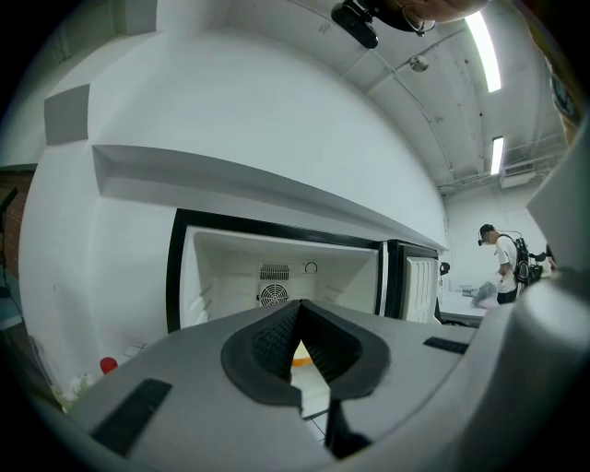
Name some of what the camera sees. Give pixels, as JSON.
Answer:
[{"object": "bread", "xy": [300, 356]}]

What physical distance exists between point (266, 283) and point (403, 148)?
205.2 centimetres

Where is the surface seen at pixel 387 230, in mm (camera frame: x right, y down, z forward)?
(774, -29, 1062)

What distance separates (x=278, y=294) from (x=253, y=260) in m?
0.13

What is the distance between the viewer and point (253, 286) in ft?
1.23

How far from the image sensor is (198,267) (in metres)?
0.20

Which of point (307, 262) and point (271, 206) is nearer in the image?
point (307, 262)

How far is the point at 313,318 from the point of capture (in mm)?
89

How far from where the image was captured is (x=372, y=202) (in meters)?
0.73

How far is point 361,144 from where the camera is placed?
2.563ft

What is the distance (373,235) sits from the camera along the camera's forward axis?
94.9 cm

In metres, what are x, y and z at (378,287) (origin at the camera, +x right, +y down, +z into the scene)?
(0.188, 0.122, 0.282)

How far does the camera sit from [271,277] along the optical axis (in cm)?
39.9

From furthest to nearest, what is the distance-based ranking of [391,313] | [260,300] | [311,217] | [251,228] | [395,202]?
[395,202] → [311,217] → [260,300] → [391,313] → [251,228]

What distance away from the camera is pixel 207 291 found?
0.870 feet

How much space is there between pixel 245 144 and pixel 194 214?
38.2 cm

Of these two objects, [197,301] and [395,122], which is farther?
[395,122]

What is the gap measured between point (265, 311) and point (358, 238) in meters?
0.25
